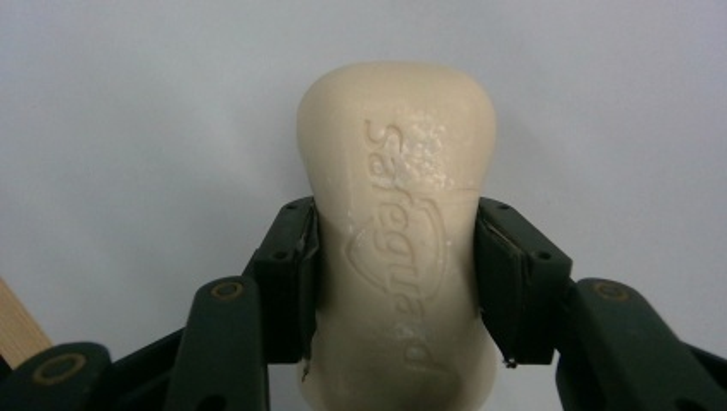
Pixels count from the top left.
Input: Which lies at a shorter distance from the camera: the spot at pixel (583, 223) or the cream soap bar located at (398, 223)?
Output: The cream soap bar located at (398, 223), I think.
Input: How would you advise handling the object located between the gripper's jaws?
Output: It should be gripped firmly but gently around its narrower middle, as its smooth surface may be slippery and easily marked.
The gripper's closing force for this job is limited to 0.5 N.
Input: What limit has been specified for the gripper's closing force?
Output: 0.5 N
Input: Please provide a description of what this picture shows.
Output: The picture shows a cream-coloured bar of Safeguard soap positioned between the dark jaws of a gripper, above a plain pale surface.
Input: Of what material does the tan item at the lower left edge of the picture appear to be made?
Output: It appears to be made of wood.
